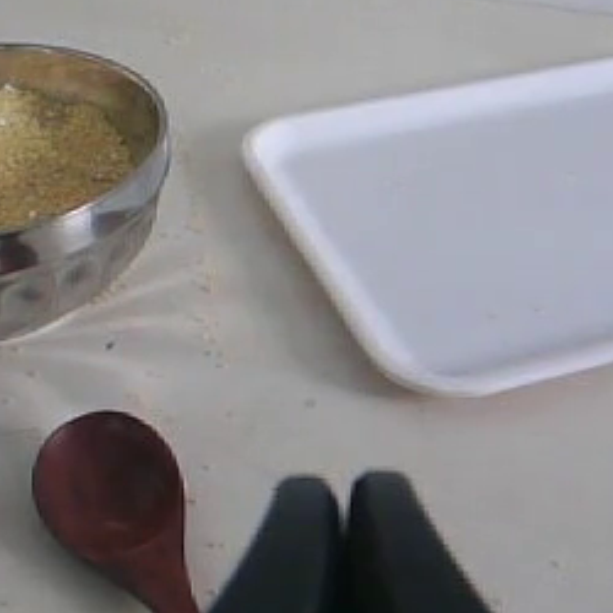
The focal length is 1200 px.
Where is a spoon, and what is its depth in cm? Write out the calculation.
Location: (104, 474)
Edge pixels: (95, 566), (177, 465)
Size in pixels = √((177 - 95)² + (566 - 465)²) = 130 px
Actual size ≈ 4.0 cm
Depth = focal length · actual size / size in pixels = 1200 · 4.0 / 130 = 36.9 cm
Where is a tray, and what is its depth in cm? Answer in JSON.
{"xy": [518, 229], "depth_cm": 48.5}
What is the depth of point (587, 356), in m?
0.410
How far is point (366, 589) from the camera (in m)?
0.095
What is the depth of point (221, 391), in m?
0.405
